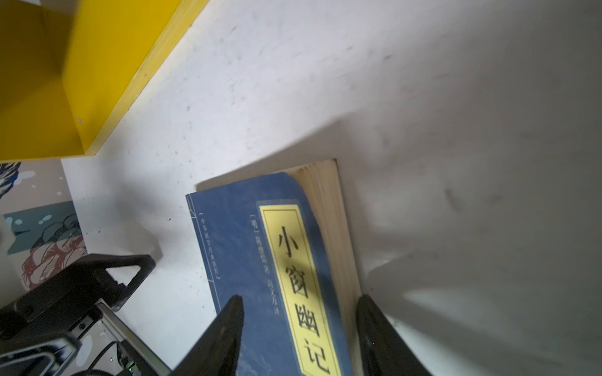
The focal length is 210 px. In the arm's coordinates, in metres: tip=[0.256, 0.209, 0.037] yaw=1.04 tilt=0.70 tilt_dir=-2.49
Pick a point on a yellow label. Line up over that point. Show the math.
Yellow label: at (285, 229)
Going straight down, the gripper lands at: (303, 299)
Error right in the picture ~ -0.009 m
Error up in the picture ~ 0.031 m
Picture right, in the arm's axes = (cos(yaw), sin(yaw)) = (cos(1.04), sin(1.04)) = (0.506, 0.862)
Picture up, in the arm's axes = (-sin(yaw), cos(yaw)) = (-0.862, 0.506)
Move = error right * picture right + error up * picture up = -0.009 * (0.506, 0.862) + 0.031 * (-0.862, 0.506) = (-0.031, 0.008) m
Goal = tip + move = (0.256, 0.209) + (-0.031, 0.008) = (0.225, 0.217) m
Distance to move = sqrt((-0.031)**2 + 0.008**2) = 0.032 m
Lined up before the move (within 0.02 m)? 0.032 >= 0.02, so no
